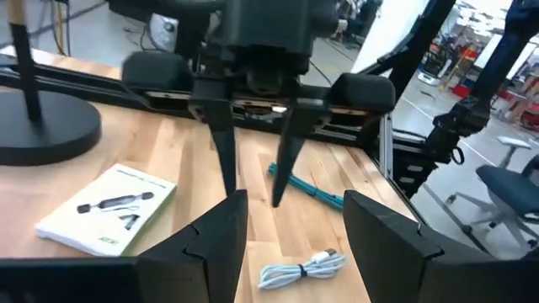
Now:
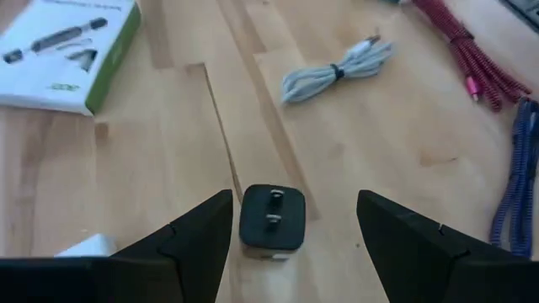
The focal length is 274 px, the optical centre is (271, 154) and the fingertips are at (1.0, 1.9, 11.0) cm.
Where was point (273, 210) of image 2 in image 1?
out of view
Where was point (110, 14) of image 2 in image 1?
[157, 191]
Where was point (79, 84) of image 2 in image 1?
[120, 240]
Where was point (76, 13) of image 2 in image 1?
[135, 185]
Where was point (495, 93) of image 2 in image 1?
out of view
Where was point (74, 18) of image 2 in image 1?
[132, 188]
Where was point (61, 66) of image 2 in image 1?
[112, 223]
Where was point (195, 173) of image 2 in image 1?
out of view
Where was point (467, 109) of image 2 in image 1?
out of view
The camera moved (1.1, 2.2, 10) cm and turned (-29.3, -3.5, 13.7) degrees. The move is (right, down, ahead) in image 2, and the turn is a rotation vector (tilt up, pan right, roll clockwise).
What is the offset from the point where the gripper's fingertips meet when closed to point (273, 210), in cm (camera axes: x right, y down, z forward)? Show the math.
Same point in image 1: out of view, so can't triangulate
Estimated depth ~ 13.3 cm
Right of the camera = (x - centre x) * depth / focal length = (273 - 271) * 13.3 / 274 = 0.1 cm
Down from the camera = (y - centre y) * depth / focal length = (210 - 154) * 13.3 / 274 = 2.7 cm
From the fingertips = (right, down, depth) - fingertips = (0.1, 2.7, 13.3) - (1.0, 1.9, 11.0) = (-0.9, 0.8, 2.3) cm
Between the fingers? no
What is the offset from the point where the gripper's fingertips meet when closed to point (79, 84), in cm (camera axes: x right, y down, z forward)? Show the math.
Same point in image 1: (120, 240)
Lens distortion: small
Without the rotation = (120, 240) rotated by (29.3, 3.5, -13.7) degrees = (155, 126)
Parallax in x = 155 - 79 = 76 px
Pixels from centre = 155 - 271 = -116 px
Depth = (focal length * move right - pixels from centre * move ahead) / parallax = (274 * 1.1 - (-116) * 10) / 76 = (301.4 - (-1160)) / 76 = 1461.4 / 76 = 19.2 cm
Right of the camera ~ -13.7 cm
Down from the camera ~ -5.0 cm
From the fingertips = (right, down, depth) - fingertips = (-13.7, -5.0, 19.2) - (1.0, 1.9, 11.0) = (-14.7, -6.9, 8.2) cm
Between the fingers? no
